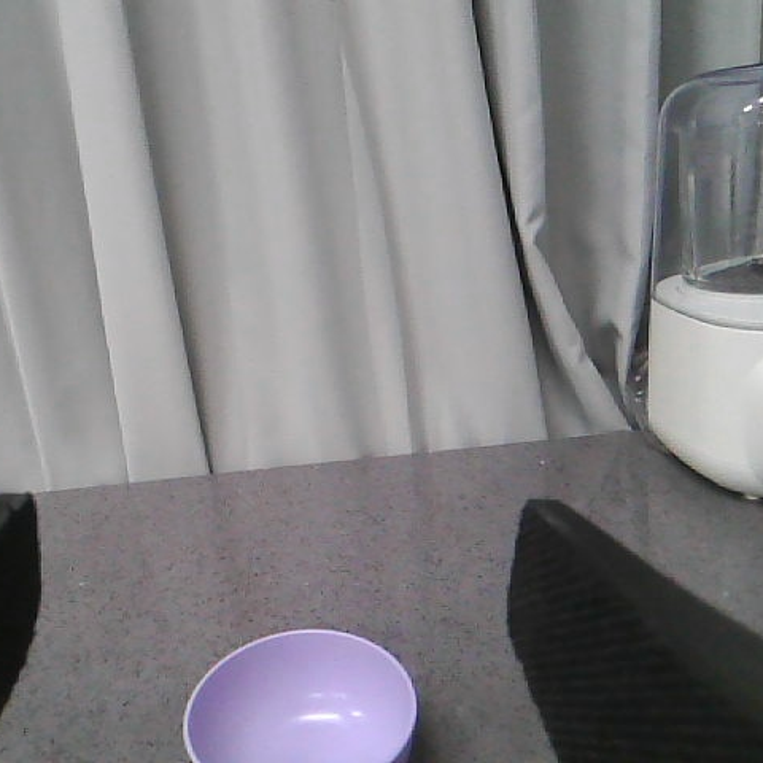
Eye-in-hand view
need to line up on the bowl at x=299, y=695, how much each way
Answer in millimeters. Just the number. Use signs: + is right and down.
[+15, +315]
Ignoring left-right and up-down, how far ahead of the fingers along the gripper's pointing direction is the bowl at x=299, y=695? Answer in millimeters. Just the number.
295
